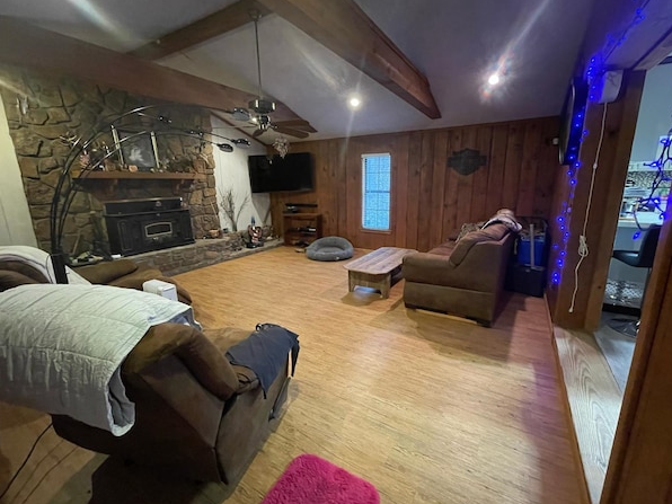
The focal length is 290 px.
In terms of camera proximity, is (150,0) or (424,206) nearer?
(150,0)

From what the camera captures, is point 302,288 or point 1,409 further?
point 302,288

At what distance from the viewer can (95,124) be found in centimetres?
404

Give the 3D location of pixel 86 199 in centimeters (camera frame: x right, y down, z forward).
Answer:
(-344, -74, 406)

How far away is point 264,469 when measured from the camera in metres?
1.44

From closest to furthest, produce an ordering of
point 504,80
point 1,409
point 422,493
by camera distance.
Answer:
point 422,493
point 1,409
point 504,80

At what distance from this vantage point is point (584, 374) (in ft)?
5.86

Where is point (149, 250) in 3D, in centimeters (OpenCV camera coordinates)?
(-282, -2, 446)

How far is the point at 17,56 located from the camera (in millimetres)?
2545

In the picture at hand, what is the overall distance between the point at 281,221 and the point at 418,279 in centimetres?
459

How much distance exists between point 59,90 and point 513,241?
5.94 meters

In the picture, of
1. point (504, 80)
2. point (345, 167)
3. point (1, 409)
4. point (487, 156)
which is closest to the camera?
point (1, 409)

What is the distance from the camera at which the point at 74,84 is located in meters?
3.85

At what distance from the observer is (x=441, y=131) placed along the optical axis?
15.1 ft

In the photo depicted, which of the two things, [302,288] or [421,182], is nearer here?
[302,288]

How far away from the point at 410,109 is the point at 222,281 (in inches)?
147

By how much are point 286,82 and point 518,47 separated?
2.94 m

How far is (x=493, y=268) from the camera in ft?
8.17

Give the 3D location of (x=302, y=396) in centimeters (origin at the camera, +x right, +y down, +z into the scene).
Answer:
(-21, 94, 191)

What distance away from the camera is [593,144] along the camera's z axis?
2.06 metres

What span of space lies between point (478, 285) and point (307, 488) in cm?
205

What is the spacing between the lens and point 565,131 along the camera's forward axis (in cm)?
252

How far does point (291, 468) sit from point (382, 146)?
4.93 meters
